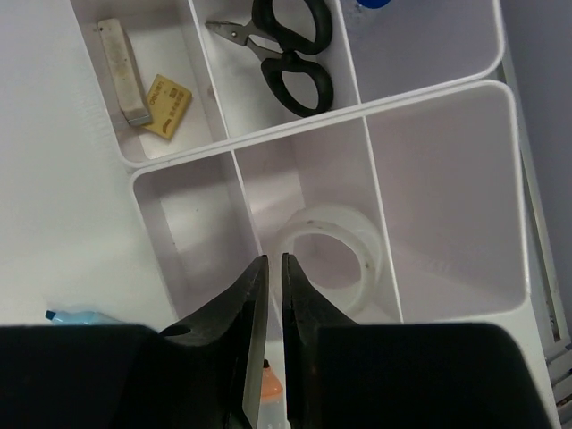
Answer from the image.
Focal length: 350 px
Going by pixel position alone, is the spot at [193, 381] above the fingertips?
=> No.
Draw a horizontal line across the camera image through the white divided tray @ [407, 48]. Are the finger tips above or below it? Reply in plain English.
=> In the camera image, the finger tips are below the white divided tray @ [407, 48].
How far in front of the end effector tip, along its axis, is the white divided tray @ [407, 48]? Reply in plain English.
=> To be level with the white divided tray @ [407, 48], the gripper must still advance 80 mm.
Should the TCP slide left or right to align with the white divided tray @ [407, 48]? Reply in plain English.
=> The white divided tray @ [407, 48] is positioned to the gripper's right.
